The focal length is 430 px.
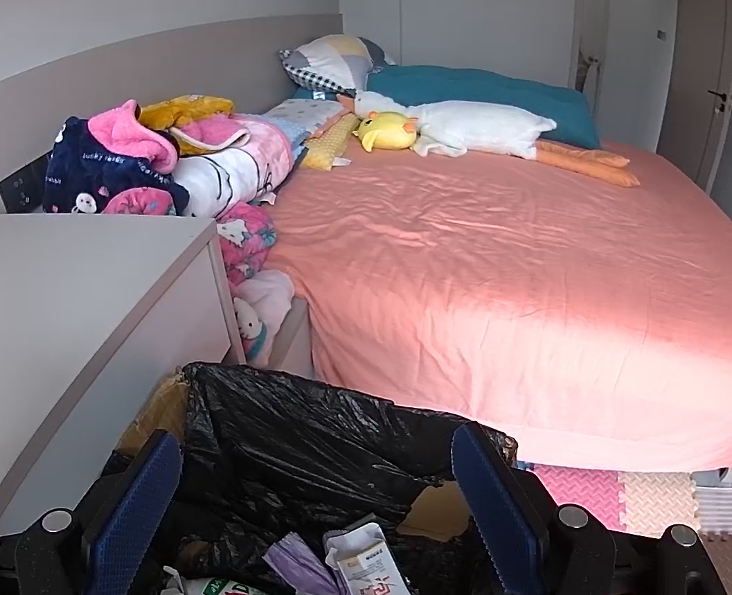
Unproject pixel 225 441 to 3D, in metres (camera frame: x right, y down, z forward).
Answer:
(-0.139, 0.144, 0.393)

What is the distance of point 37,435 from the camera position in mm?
214

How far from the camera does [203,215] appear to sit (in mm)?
750

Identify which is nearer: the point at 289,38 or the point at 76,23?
the point at 76,23

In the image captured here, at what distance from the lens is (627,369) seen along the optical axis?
75.7cm

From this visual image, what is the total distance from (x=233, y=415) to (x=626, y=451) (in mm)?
946

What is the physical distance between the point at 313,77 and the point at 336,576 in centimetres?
179.9

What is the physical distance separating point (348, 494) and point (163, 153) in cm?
59.1

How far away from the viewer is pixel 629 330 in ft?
2.482

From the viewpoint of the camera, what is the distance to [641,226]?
107.1 cm

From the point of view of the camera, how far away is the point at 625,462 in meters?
0.884

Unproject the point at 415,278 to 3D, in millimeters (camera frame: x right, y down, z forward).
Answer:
(98, -39, 845)

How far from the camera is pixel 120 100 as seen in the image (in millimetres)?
799

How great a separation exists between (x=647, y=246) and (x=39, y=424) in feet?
4.194

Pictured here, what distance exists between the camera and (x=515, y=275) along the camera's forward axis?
865 mm

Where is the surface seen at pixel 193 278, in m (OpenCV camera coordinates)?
(-0.175, -0.020, 0.410)

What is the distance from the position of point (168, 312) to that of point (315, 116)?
123.9 centimetres

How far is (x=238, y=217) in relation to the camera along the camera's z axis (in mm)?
814

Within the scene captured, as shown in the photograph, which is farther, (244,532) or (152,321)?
(244,532)

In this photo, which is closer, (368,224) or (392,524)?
(392,524)

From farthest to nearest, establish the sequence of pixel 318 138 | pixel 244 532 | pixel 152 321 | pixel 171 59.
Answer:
1. pixel 318 138
2. pixel 171 59
3. pixel 244 532
4. pixel 152 321

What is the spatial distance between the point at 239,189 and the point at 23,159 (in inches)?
18.20

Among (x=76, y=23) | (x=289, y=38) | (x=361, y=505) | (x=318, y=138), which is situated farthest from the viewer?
(x=289, y=38)
